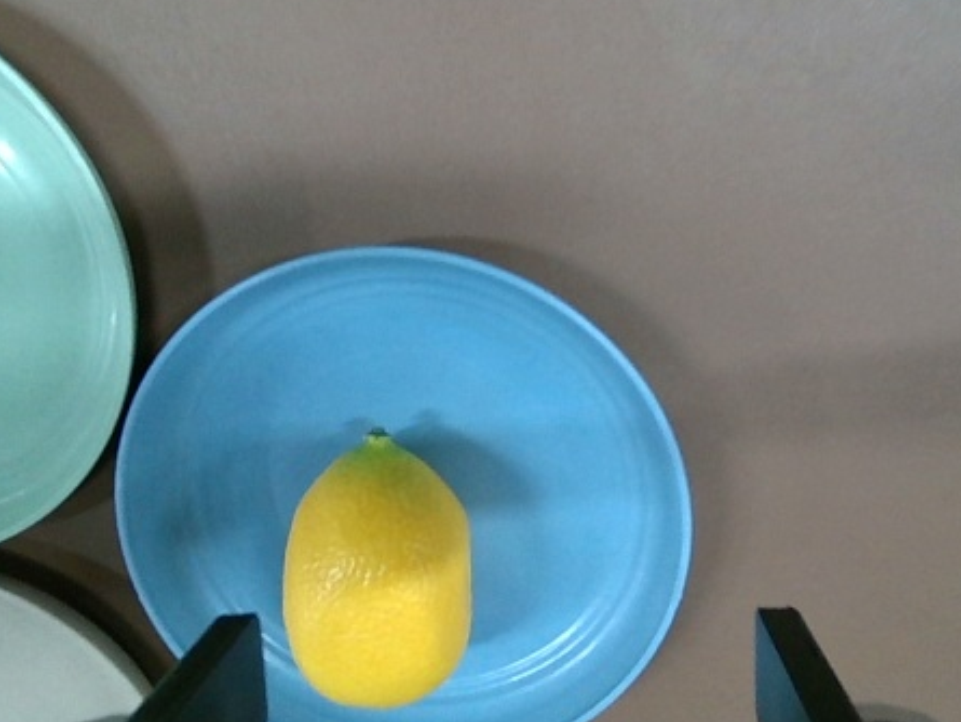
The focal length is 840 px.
| the blue plate located at (x=584, y=444) lateral side | Right |
| the lemon located at (x=379, y=573) lateral side | Left |
| the lemon located at (x=379, y=573) distance along gripper axis | 8.7 centimeters |
